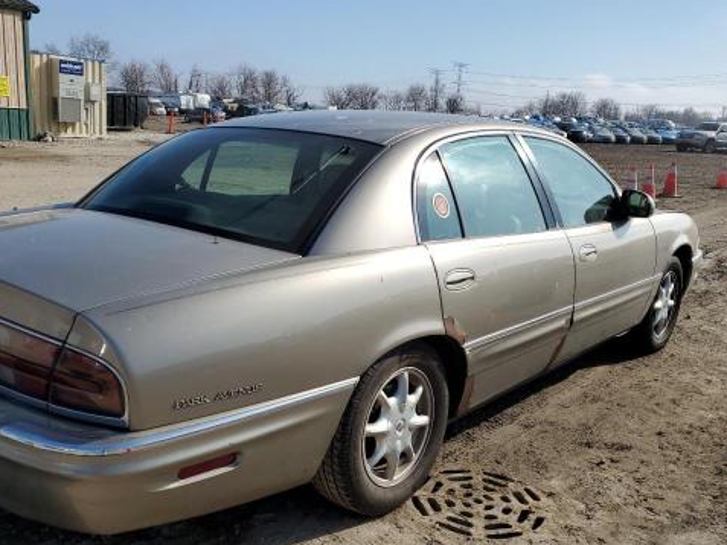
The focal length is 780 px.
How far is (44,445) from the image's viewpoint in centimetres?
222

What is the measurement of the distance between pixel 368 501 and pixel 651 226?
296 centimetres

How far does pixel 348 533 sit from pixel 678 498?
1540mm

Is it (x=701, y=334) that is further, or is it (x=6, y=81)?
(x=6, y=81)

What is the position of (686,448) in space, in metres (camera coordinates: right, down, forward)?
(1.67, 0.91, 4.06)

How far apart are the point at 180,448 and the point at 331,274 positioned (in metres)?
0.81

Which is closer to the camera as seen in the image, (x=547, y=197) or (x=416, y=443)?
(x=416, y=443)

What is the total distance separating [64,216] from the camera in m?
3.30

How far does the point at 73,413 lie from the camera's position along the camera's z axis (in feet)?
7.54

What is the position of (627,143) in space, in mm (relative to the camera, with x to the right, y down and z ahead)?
(18723, -9145, 55839)

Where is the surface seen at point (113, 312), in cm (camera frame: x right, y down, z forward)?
(-74, 12, 228)

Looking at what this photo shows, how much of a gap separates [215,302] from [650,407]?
3111mm

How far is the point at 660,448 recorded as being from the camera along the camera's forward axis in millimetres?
4047

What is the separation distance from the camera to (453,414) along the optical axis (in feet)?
11.8

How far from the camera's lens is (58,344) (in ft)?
7.50

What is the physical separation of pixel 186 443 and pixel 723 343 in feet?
15.7

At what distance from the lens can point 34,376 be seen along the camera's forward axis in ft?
7.74

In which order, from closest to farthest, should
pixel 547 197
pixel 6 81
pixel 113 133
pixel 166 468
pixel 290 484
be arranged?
pixel 166 468 → pixel 290 484 → pixel 547 197 → pixel 6 81 → pixel 113 133

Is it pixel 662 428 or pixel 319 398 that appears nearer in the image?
pixel 319 398

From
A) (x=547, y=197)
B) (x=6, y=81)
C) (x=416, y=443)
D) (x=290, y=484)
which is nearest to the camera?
(x=290, y=484)

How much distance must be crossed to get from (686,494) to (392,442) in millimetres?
1453

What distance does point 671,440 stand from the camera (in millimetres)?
4150

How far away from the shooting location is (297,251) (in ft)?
9.33
